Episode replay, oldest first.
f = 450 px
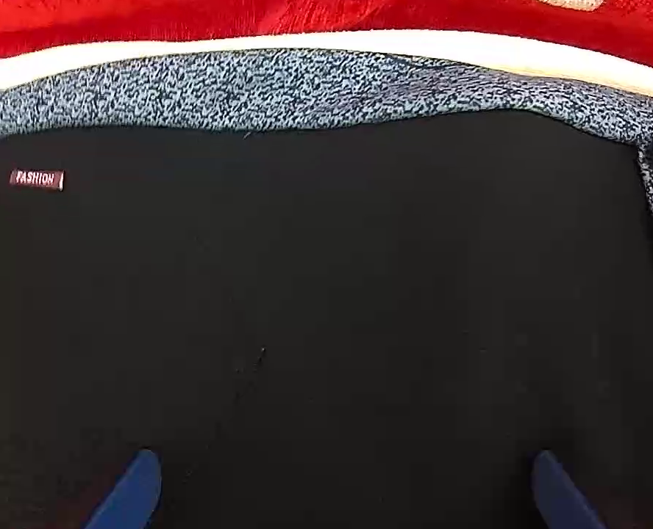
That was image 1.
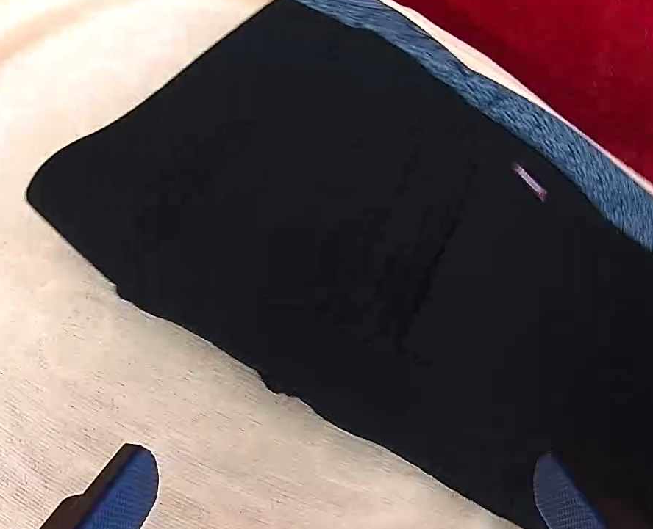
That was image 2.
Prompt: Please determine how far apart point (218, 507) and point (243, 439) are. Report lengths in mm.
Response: 27

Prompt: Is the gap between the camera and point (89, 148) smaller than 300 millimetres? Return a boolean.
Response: true

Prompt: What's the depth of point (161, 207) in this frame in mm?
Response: 163

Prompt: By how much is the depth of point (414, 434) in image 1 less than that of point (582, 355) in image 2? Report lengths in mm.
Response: 54

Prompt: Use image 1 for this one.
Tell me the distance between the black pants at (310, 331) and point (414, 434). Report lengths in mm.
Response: 48

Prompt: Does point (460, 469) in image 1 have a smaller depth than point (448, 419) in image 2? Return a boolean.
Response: true

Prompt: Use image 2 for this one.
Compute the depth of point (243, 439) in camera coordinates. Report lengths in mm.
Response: 153

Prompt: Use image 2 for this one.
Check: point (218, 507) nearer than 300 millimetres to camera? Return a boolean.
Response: true

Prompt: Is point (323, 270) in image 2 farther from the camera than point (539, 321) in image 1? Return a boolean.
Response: true

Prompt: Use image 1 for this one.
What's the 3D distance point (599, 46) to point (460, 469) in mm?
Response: 214

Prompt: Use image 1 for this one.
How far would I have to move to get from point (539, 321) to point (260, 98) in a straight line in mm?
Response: 131

